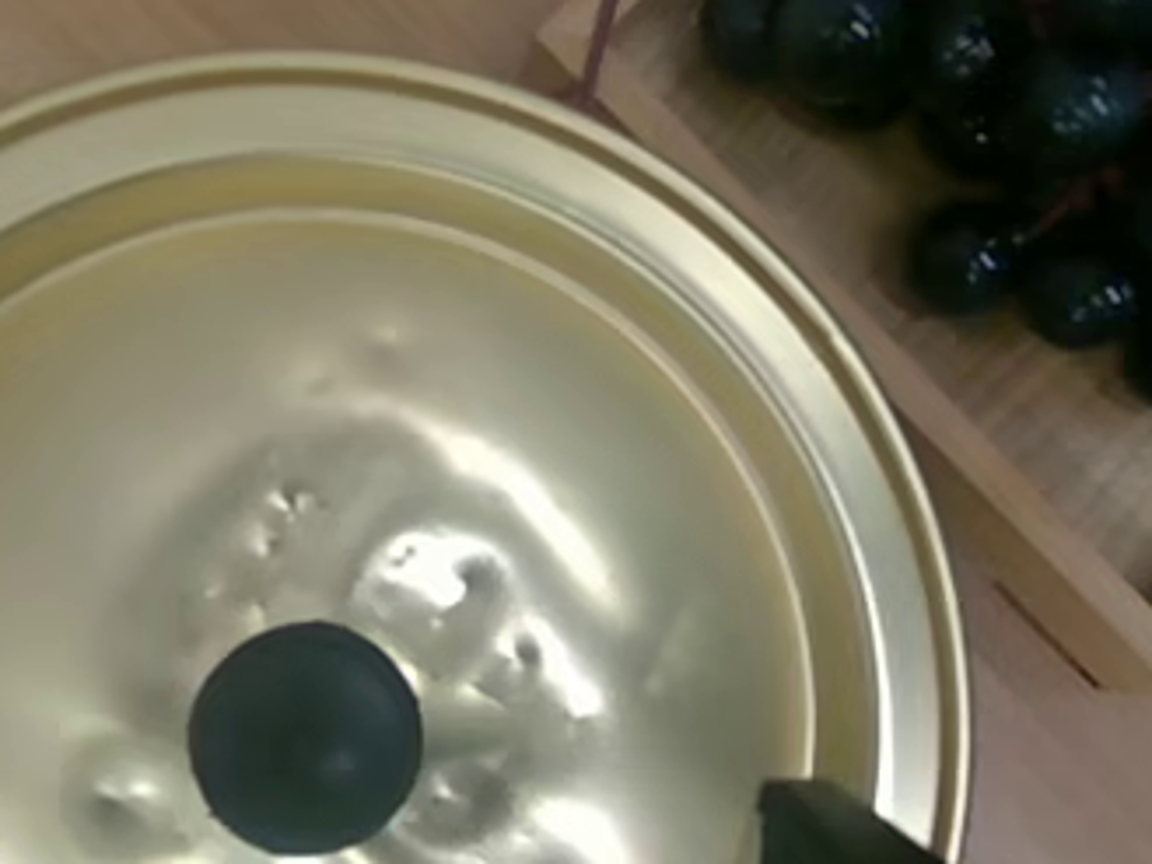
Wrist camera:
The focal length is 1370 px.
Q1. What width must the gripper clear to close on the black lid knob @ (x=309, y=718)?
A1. 1.0 in or so.

